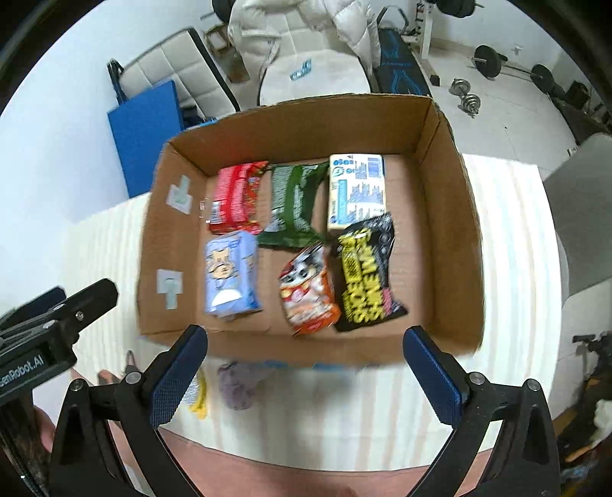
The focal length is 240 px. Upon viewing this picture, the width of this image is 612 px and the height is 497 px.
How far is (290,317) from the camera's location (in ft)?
0.799

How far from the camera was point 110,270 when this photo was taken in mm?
370

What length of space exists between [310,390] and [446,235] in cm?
23.5

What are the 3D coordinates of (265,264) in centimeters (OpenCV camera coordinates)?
(-4.8, 0.6, 28.8)

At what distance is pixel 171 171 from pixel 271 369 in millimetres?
285

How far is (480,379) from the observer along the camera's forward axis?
0.058 meters

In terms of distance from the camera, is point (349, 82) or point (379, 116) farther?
point (349, 82)

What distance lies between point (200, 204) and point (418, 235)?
297mm

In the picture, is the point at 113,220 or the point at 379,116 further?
the point at 113,220

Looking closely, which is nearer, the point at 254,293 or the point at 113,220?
the point at 254,293

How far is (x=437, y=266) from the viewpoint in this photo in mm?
228

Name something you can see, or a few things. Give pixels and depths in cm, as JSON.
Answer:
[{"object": "green pack", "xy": [294, 207], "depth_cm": 24.2}, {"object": "orange snack bag", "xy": [308, 293], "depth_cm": 23.1}, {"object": "red pack", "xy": [235, 199], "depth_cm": 26.8}, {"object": "yellow-blue pack", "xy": [355, 189], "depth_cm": 23.0}, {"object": "cardboard box", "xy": [451, 214], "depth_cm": 18.8}, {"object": "blue tissue pack", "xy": [229, 273], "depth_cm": 25.9}]

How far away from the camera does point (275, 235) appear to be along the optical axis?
262 millimetres

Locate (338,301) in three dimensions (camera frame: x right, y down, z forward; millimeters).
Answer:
(35, 42, 237)

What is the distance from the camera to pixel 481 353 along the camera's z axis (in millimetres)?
221

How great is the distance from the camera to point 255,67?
0.772 metres

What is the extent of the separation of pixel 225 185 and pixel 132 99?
0.707 metres

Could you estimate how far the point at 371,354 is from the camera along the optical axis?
17.7 cm
